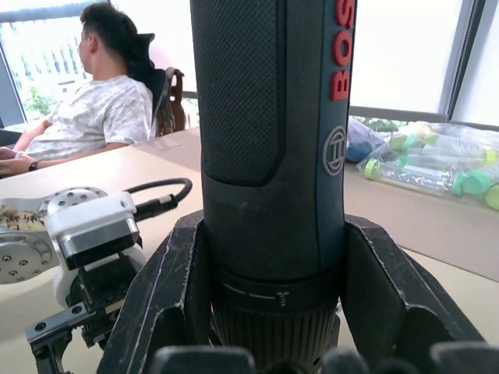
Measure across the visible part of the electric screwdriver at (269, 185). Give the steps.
Actual size ≈ 3.4 cm
Opposite edges: (203, 185), (342, 185)
Apparent size = 342 − 203 = 139 px
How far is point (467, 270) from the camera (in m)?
0.304
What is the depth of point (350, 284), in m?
0.079
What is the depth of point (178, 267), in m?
0.064
